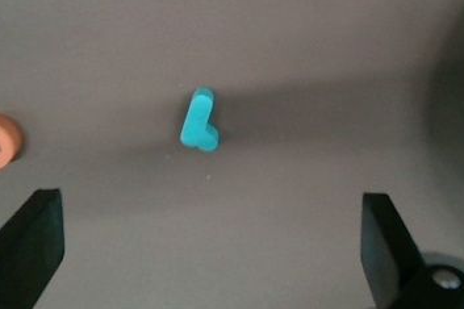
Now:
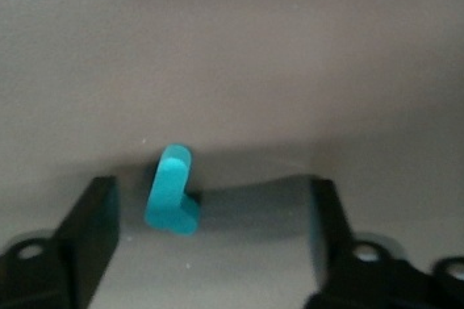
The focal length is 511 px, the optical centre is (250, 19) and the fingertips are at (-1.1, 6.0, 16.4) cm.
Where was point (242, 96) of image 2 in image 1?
[249, 54]
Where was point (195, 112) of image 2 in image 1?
[217, 64]
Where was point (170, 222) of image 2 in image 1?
[198, 141]
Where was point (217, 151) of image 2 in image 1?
[231, 92]
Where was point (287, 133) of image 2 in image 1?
[280, 80]
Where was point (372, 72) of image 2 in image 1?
[337, 38]
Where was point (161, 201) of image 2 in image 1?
[191, 127]
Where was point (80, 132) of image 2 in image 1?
[137, 78]
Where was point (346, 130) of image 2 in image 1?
[320, 79]
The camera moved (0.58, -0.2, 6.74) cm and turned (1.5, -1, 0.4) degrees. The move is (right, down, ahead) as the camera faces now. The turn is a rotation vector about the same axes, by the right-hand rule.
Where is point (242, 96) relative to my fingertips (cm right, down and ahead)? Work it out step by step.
In image 1: (249, 54)
Lens distortion: small
With the camera's turn undone = (249, 54) rotated by (-1.5, 1, -0.4) degrees = (258, 67)
Parallax in y = 67 − 96 = -29 px
Pixels from centre = 67 − 19 = 48 px
Depth = (focal length × move down − pixels from centre × move ahead) / parallax = (511 × (-0.2) − 48 × 6.74) / (-29) = (-102.2 − 323.52) / (-29) = -425.72 / (-29) = 14.7 cm
Right of the camera = (x − centre x) × depth / focal length = (242 − 250) × 14.7 / 511 = -0.2 cm
Down from the camera = (y − centre y) × depth / focal length = (96 − 19) × 14.7 / 511 = 2.2 cm
Offset = (right, down, depth) − fingertips = (-0.2, 2.2, 14.7) − (-1.1, 6.0, 16.4) = (0.9, -3.8, -1.7) cm
Would the fingertips close on that exact spot? no
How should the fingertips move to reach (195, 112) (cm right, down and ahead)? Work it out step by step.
In image 1: (217, 64)
Lens distortion: small
With the camera's turn undone = (217, 64) rotated by (-1.5, 1, -0.4) degrees = (226, 78)
Parallax in y = 78 − 112 = -34 px
Pixels from centre = 78 − 19 = 59 px
Depth = (focal length × move down − pixels from centre × move ahead) / parallax = (511 × (-0.2) − 59 × 6.74) / (-34) = (-102.2 − 397.66) / (-34) = -499.86 / (-34) = 14.7 cm
Right of the camera = (x − centre x) × depth / focal length = (195 − 250) × 14.7 / 511 = -1.6 cm
Down from the camera = (y − centre y) × depth / focal length = (112 − 19) × 14.7 / 511 = 2.7 cm
Offset = (right, down, depth) − fingertips = (-1.6, 2.7, 14.7) − (-1.1, 6.0, 16.4) = (-0.5, -3.3, -1.7) cm
Would the fingertips close on that exact spot? no
